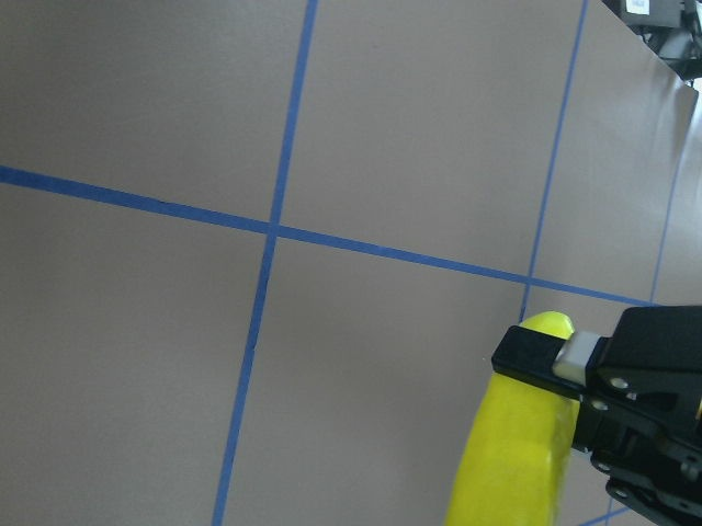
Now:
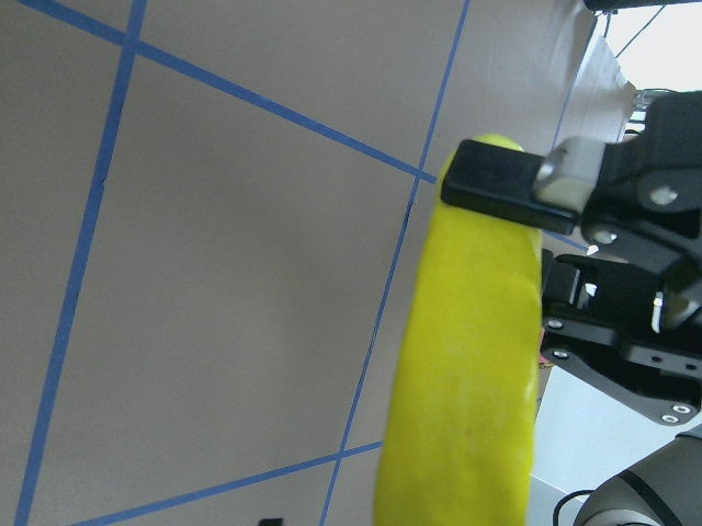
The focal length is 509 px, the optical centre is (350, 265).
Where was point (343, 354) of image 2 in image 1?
hidden
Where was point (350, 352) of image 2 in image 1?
hidden
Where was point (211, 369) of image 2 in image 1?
[345, 498]
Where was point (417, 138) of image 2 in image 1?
[524, 249]
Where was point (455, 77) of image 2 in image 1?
[557, 184]
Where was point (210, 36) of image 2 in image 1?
[334, 207]
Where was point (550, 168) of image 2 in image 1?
moved
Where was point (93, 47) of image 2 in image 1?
[245, 240]
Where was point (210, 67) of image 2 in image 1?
[335, 232]
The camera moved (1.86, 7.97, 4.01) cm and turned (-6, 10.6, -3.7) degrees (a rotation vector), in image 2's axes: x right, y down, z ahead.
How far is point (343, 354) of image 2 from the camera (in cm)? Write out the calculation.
Same point in image 1: hidden, so can't triangulate
Estimated depth ≈ 64.9 cm
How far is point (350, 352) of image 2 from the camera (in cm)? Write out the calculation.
Same point in image 1: hidden, so can't triangulate
Estimated depth ≈ 65.7 cm
